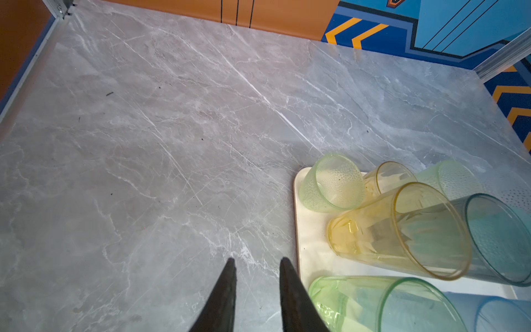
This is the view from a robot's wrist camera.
Question: How far left or right should I steer the arm to line up with the tray at x=319, y=262 in cm?
Answer: 9.4 to the right

Question: Give me the depth of the tray at x=319, y=262. Give it in cm. Just the number.
Answer: 28.0

